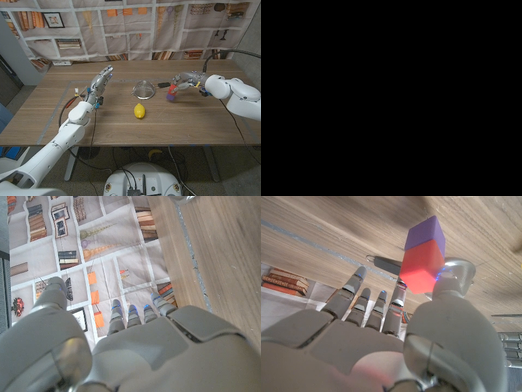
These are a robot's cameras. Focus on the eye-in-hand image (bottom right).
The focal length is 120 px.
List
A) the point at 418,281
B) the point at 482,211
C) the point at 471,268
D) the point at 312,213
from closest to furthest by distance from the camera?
the point at 418,281
the point at 482,211
the point at 312,213
the point at 471,268

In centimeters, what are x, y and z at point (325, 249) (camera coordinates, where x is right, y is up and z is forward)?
(-16.7, 10.3, 30.4)

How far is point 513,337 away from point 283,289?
756mm

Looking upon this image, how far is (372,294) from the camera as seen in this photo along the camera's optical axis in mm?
531

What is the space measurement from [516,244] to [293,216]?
403mm

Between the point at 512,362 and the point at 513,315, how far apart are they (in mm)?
248

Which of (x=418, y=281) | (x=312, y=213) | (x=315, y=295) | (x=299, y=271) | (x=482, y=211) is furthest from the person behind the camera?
(x=315, y=295)

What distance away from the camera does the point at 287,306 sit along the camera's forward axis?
436 millimetres

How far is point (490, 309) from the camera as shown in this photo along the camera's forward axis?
48.0cm

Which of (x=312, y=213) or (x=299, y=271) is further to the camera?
(x=299, y=271)

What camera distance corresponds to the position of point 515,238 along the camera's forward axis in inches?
8.28

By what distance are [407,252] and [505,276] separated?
0.283 m

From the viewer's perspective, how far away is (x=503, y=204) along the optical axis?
17.0 cm

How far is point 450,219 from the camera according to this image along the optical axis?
0.642 ft

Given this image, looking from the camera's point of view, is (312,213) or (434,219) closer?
(434,219)

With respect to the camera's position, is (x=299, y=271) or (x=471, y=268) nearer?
(x=471, y=268)

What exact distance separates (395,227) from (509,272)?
0.272 metres

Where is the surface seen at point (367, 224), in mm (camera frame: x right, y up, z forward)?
(-45, 116, 224)

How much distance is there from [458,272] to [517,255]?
9.8cm

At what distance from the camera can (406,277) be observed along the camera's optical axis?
13.9cm

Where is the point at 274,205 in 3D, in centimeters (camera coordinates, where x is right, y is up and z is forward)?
(-21.1, 14.6, 21.5)

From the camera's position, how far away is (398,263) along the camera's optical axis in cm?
31.1

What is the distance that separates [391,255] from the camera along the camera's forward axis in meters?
0.288
